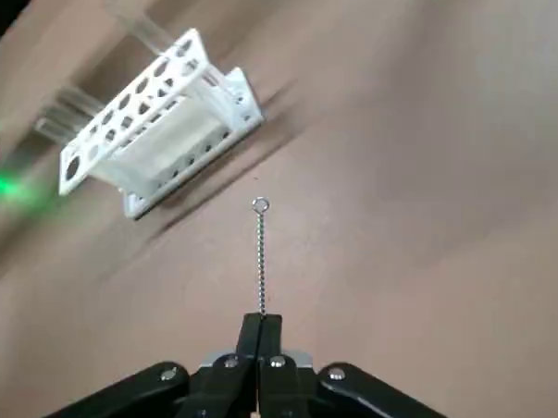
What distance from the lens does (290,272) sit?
31.7 centimetres

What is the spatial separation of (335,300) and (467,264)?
10.1cm

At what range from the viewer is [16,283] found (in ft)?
1.88

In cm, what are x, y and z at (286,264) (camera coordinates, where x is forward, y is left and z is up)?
(32.2, -0.7, -5.0)

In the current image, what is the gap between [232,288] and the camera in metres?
0.34

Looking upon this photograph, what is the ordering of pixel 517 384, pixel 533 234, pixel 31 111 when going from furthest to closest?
pixel 31 111 > pixel 533 234 > pixel 517 384

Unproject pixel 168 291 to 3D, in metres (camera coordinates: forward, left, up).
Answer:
(0.387, 0.118, -0.089)

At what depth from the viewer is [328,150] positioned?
34.0cm

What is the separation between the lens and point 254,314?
0.487 ft

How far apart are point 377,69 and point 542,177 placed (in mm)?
176

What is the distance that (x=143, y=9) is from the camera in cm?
69.0

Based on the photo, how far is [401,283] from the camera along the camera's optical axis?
264 mm

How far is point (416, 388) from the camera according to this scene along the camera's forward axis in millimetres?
236

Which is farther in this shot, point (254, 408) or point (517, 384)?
point (517, 384)

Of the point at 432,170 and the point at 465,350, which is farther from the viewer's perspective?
the point at 432,170

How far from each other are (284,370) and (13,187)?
0.82 m

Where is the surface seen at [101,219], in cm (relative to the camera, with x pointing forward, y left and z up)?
(50.8, 25.1, -1.5)

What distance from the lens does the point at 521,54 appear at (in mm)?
274

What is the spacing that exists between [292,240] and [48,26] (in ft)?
3.56

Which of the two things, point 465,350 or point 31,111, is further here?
point 31,111

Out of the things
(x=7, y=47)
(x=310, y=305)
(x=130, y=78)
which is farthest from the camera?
(x=7, y=47)

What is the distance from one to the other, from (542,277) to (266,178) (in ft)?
0.80

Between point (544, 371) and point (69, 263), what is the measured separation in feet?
1.79
